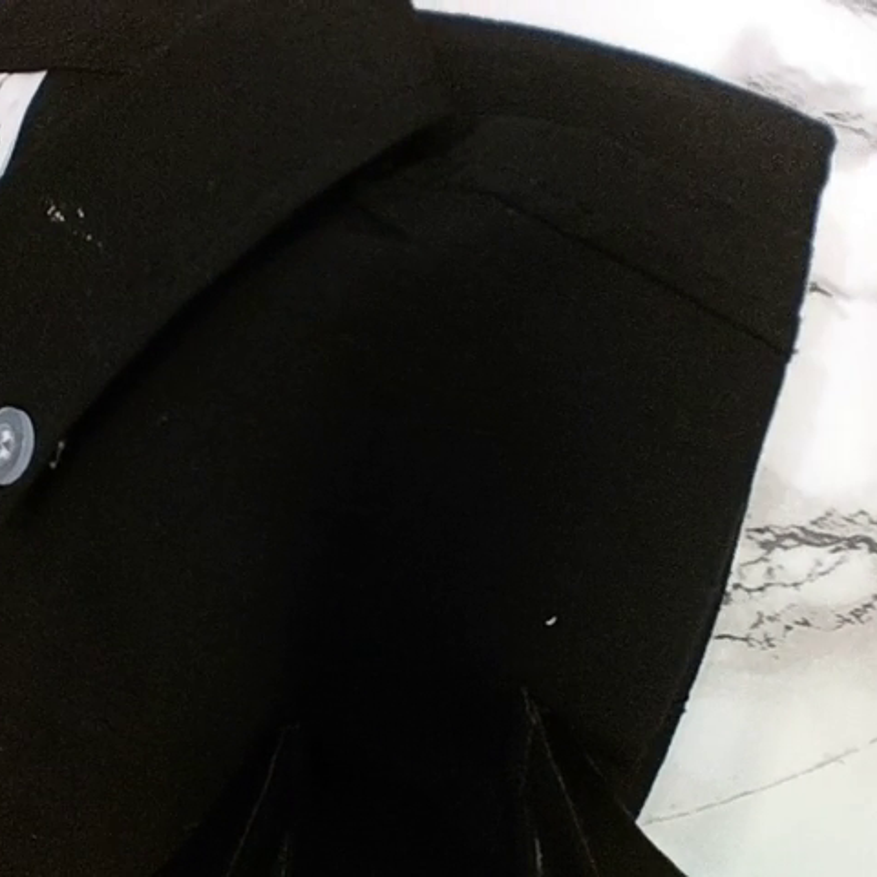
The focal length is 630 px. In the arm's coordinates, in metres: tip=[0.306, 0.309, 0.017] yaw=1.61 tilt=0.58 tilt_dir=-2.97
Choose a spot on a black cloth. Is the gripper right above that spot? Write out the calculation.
Black cloth: at (393, 338)
Going straight down, the gripper lands at: (402, 752)
Error right in the image ≈ -0.001 m
Error up in the image ≈ 0.067 m
Image right, in the arm's axes = (cos(yaw), sin(yaw)) = (cos(1.61), sin(1.61)) = (-0.039, 0.999)
Image up, in the arm's axes = (-sin(yaw), cos(yaw)) = (-0.999, -0.039)
Move = error right · image right + error up · image up = -0.001 · (-0.039, 0.999) + 0.067 · (-0.999, -0.039) = (-0.067, -0.004) m
Target = tip + move = (0.306, 0.309) + (-0.067, -0.004) = (0.239, 0.305) m
Length of the move = √((-0.067)² + (-0.004)²) = 0.067 m
Lined up (within 0.02 m)? 0.067 ≥ 0.02, so no
